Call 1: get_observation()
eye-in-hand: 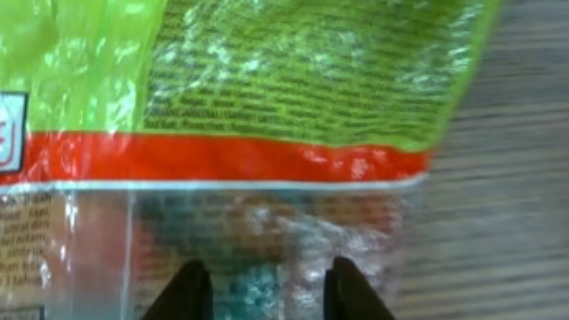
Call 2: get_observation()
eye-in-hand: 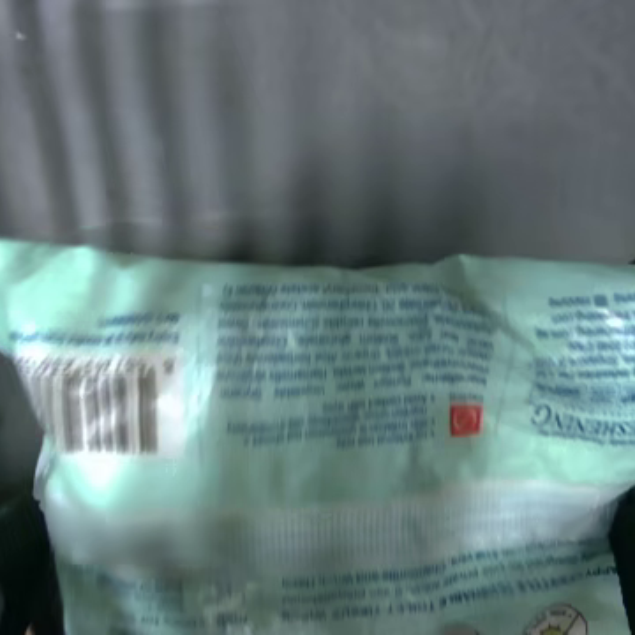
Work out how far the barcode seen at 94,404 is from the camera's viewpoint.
8.8 centimeters
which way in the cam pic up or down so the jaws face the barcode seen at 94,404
up
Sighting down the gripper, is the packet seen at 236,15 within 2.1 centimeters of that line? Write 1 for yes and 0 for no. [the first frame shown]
0
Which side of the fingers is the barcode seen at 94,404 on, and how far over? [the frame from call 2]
left by 3.6 centimeters
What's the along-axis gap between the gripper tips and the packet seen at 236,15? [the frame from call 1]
3.4 centimeters
